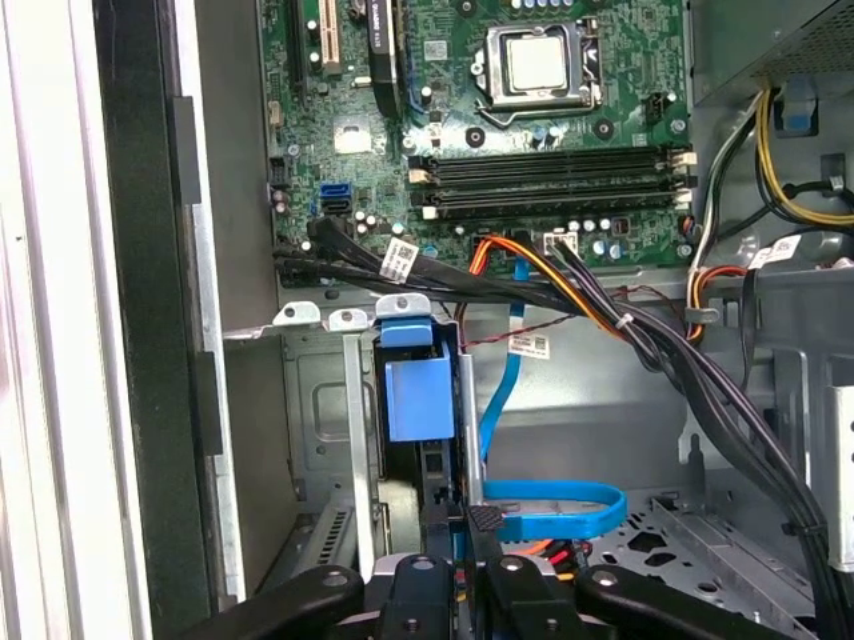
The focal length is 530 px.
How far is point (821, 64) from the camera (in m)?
0.270
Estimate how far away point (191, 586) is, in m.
0.157
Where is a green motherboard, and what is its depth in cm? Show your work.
Position in the image: (356, 147)
Edge pixels: (268, 133), (687, 133)
Size in the image = 687 − 268 = 419 px
Real size ≈ 24.4 cm
Depth = focal length × real size / size in the image = 530 × 24.4 / 419 = 30.9 cm
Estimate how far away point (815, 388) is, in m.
0.221
